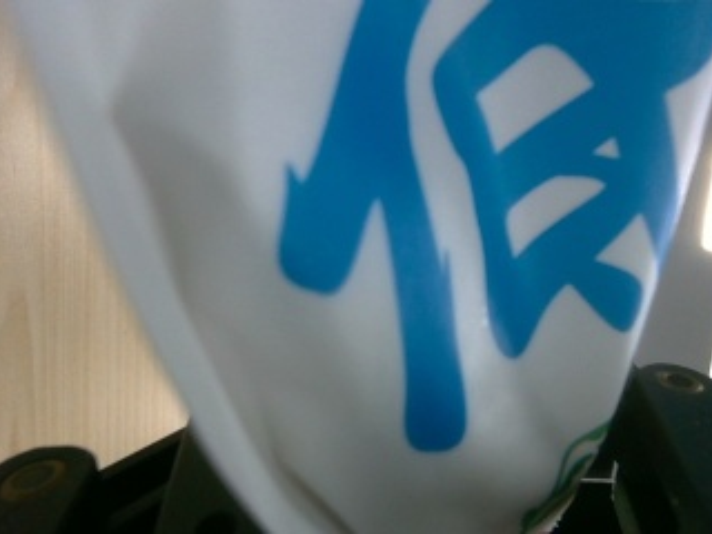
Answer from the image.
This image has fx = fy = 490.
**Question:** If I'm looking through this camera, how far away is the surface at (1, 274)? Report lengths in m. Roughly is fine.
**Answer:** 0.17

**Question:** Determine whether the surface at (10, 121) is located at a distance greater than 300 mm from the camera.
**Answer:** no

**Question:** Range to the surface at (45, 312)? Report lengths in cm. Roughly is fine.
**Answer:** 19

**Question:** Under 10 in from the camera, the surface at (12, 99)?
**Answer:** yes

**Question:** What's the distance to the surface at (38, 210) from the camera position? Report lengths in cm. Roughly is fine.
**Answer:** 18

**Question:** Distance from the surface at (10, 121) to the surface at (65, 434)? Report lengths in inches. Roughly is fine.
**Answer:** 5

